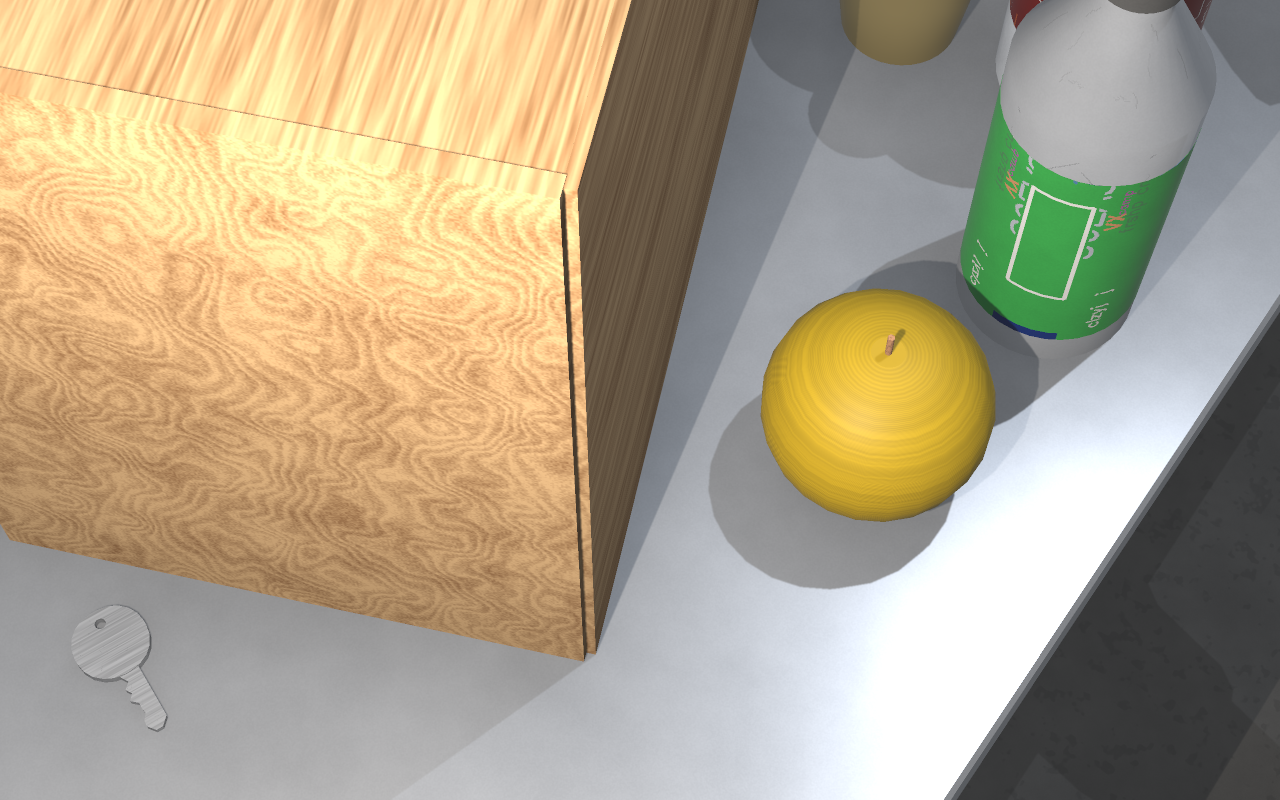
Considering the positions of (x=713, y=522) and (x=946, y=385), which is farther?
(x=713, y=522)

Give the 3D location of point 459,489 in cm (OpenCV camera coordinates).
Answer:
(-5.6, 2.8, 69.2)

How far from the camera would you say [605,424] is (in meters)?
0.688

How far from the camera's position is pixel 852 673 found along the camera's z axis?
2.613ft

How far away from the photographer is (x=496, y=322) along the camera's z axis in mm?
592

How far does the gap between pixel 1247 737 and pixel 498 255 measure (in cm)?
102.8

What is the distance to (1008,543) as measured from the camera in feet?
2.692

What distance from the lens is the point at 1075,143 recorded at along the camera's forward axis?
2.412 ft

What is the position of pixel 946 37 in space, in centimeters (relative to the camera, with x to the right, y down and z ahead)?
(12.5, -14.8, 91.2)

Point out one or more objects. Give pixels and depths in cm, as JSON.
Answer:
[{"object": "key", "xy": [118, 656], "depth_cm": 79.5}]

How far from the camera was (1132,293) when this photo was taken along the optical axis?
32.94 inches

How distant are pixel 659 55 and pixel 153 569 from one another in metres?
0.299

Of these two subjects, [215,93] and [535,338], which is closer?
[215,93]

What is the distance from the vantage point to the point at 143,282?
2.025 ft

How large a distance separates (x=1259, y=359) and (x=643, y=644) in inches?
35.85

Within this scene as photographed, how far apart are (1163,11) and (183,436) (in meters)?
0.337

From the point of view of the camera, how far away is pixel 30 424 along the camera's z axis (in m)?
0.722

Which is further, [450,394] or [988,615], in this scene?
[988,615]
